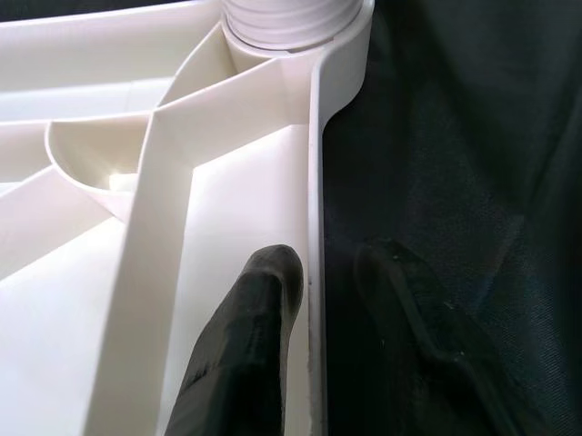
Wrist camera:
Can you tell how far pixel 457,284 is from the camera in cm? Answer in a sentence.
It's about 9.0 centimeters away.
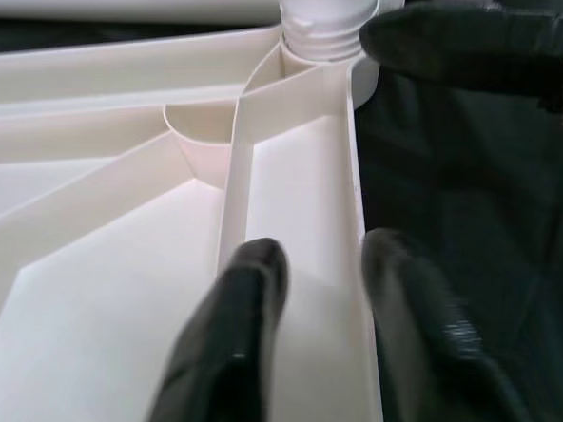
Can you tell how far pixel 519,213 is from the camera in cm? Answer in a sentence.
It's about 16.4 centimeters away.
